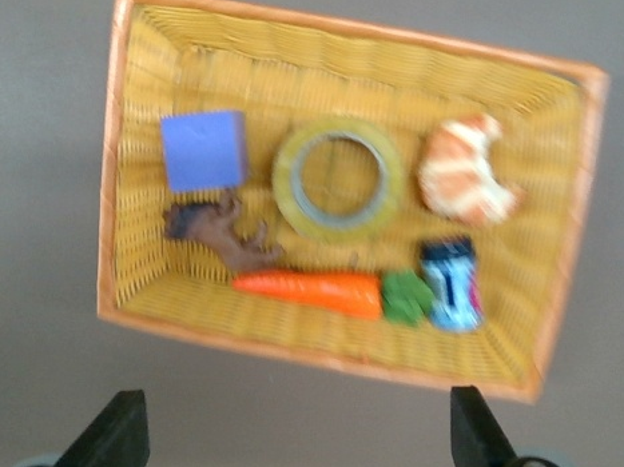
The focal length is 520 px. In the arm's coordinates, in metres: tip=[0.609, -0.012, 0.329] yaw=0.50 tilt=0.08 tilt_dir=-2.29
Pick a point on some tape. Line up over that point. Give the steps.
Tape: pixel (312, 222)
Going straight down, the gripper lands at: (344, 228)
Error right in the picture: about -0.028 m
Error up in the picture: about 0.005 m
Picture right, in the arm's axes = (cos(yaw), sin(yaw)) = (cos(0.50), sin(0.50)) = (0.878, 0.479)
Picture up, in the arm's axes = (-sin(yaw), cos(yaw)) = (-0.479, 0.878)
Move = error right * picture right + error up * picture up = -0.028 * (0.878, 0.479) + 0.005 * (-0.479, 0.878) = (-0.027, -0.009) m
Goal = tip + move = (0.609, -0.012) + (-0.027, -0.009) = (0.582, -0.021) m
Length of the move = sqrt((-0.027)^2 + (-0.009)^2) = 0.028 m
Lined up to begin with (within 0.02 m)? 0.028 >= 0.02, so no
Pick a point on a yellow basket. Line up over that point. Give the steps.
Yellow basket: pixel (190, 52)
Going straight down, the gripper lands at: (344, 228)
Error right in the picture: about -0.134 m
Error up in the picture: about 0.154 m
Picture right, in the arm's axes = (cos(yaw), sin(yaw)) = (cos(0.50), sin(0.50)) = (0.878, 0.479)
Picture up, in the arm's axes = (-sin(yaw), cos(yaw)) = (-0.479, 0.878)
Move = error right * picture right + error up * picture up = -0.134 * (0.878, 0.479) + 0.154 * (-0.479, 0.878) = (-0.191, 0.071) m
Goal = tip + move = (0.609, -0.012) + (-0.191, 0.071) = (0.418, 0.059) m
Length of the move = sqrt((-0.191)^2 + 0.071^2) = 0.204 m
Lined up to begin with (within 0.02 m)? 0.204 >= 0.02, so no
